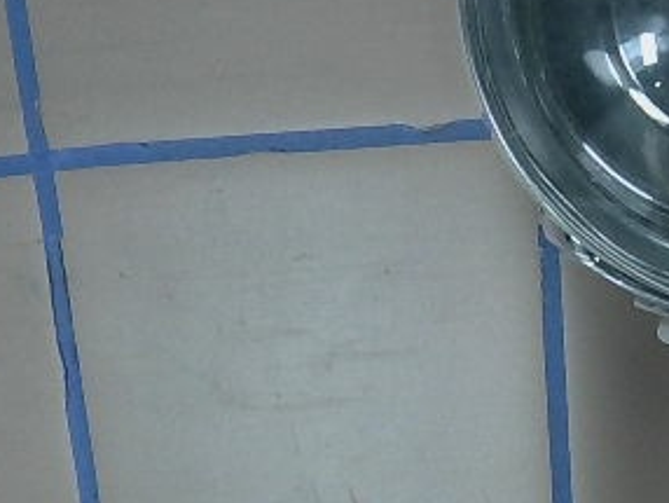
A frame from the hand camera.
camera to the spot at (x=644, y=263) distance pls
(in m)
0.372m.
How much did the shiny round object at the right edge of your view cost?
I can't tell its price from the photo.
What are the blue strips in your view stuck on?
The blue strips are on a pale, flat surface with faint scuff marks.
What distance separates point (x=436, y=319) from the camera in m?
0.525m.
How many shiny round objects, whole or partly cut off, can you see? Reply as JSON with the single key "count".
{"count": 1}
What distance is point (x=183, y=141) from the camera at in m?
0.532m.
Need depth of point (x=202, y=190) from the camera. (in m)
0.535m.
